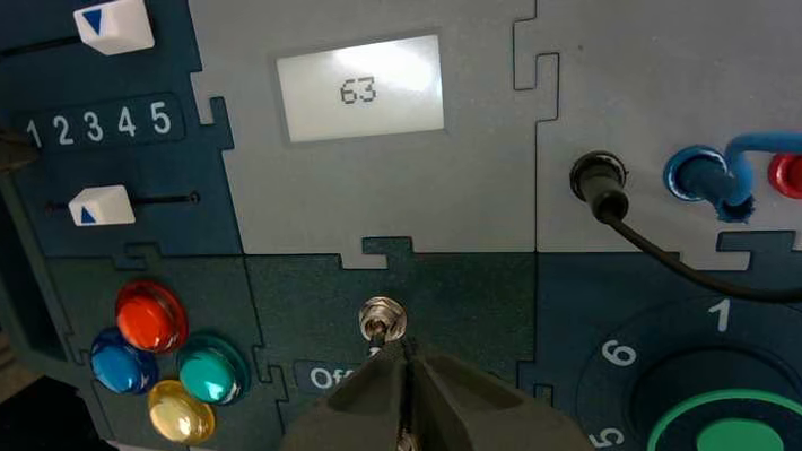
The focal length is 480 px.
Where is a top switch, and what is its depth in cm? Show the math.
Pixel: (113, 27)
Opposite edges: (80, 36), (148, 20)
Size in pixels = √((148 - 80)² + (36 - 20)²) = 70 px
Physical size ≈ 2.0 cm
Depth = focal length · physical size / size in pixels = 480 · 2.0 / 70 = 13.7 cm
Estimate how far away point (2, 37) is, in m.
0.168
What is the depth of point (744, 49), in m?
0.110
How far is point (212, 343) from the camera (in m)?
0.192
